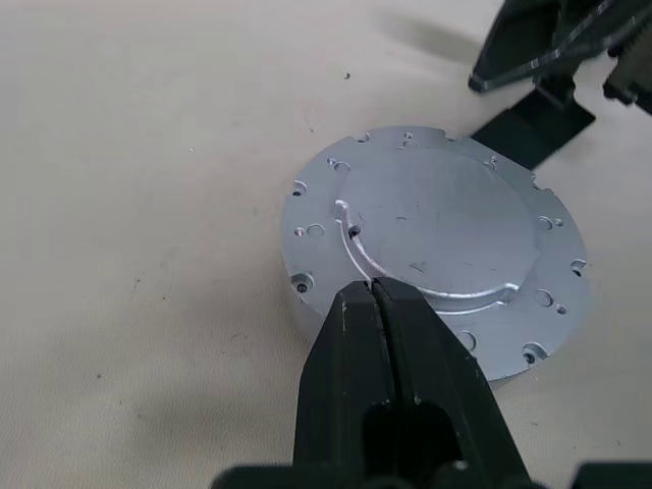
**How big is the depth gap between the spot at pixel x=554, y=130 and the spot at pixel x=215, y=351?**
2.9 inches

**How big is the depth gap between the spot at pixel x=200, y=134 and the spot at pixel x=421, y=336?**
4.3 inches

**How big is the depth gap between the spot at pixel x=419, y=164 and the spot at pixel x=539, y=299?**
0.8 inches

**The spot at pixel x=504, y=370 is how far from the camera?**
4.2 inches

